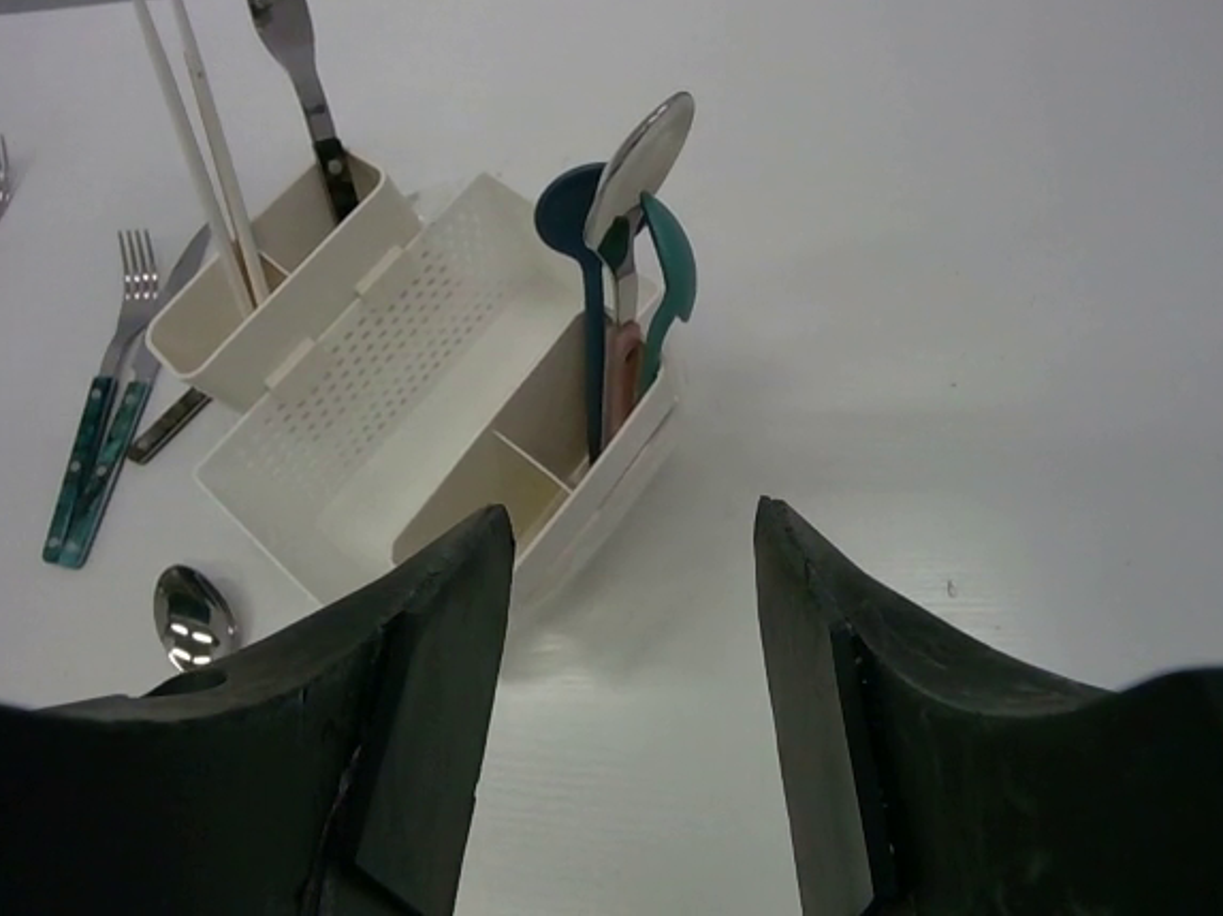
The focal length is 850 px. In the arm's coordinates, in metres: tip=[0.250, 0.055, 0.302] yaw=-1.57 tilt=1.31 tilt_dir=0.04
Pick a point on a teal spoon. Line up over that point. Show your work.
Teal spoon: at (669, 238)
Going straight down, the gripper lands at: (746, 693)
Offset right in the image ~ -0.002 m
Offset up in the image ~ 0.111 m
Image right, in the arm's axes = (cos(yaw), sin(yaw)) = (cos(-1.57), sin(-1.57)) = (0.001, -1.000)
Image up, in the arm's axes = (-sin(yaw), cos(yaw)) = (1.000, 0.001)
Move = offset right * image right + offset up * image up = -0.002 * (0.001, -1.000) + 0.111 * (1.000, 0.001) = (0.111, 0.002) m
Target = tip + move = (0.250, 0.055) + (0.111, 0.002) = (0.361, 0.057) m
Length of the move = sqrt(0.111**2 + 0.002**2) = 0.111 m
Lined up to begin with (within 0.02 m)? 0.111 >= 0.02, so no
